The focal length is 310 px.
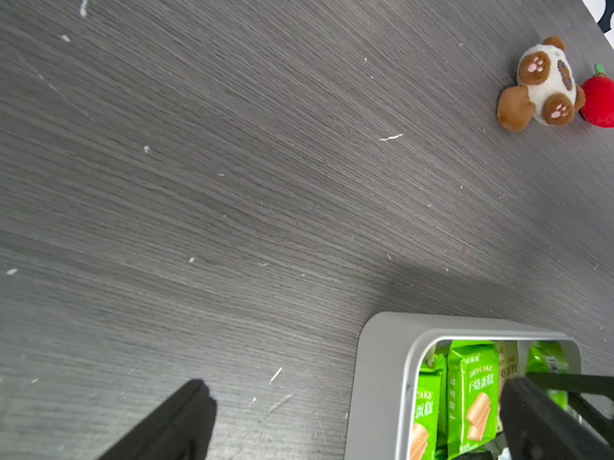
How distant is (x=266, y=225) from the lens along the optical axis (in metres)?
0.194

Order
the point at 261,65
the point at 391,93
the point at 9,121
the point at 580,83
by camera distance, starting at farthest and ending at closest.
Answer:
1. the point at 580,83
2. the point at 391,93
3. the point at 261,65
4. the point at 9,121

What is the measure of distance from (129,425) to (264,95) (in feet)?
0.593

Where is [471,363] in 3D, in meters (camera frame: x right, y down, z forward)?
(0.114, 0.086, 0.202)

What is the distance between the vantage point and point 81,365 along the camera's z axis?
0.159 m

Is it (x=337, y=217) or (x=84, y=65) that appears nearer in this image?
(x=84, y=65)

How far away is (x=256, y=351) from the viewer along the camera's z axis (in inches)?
7.43

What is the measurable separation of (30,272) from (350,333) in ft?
0.556

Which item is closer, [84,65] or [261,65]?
[84,65]

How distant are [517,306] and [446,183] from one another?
0.144 metres

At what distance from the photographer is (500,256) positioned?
0.914 ft

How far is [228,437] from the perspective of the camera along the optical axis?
18.1 centimetres

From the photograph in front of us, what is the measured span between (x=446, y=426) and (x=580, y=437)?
0.536 feet

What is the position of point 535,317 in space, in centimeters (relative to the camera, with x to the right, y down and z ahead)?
(23.9, 8.6, 29.7)

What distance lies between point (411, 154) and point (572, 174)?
26.2 centimetres

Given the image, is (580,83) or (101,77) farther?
(580,83)

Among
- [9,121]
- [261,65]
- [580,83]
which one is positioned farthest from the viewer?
[580,83]

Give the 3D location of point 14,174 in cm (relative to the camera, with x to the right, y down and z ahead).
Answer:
(-12.6, -2.3, 15.3)

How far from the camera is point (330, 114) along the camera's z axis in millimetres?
214

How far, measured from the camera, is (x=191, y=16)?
18.3 cm

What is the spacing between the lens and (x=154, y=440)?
0.079 meters

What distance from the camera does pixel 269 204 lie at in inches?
7.69

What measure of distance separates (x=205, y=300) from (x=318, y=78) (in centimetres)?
15.1
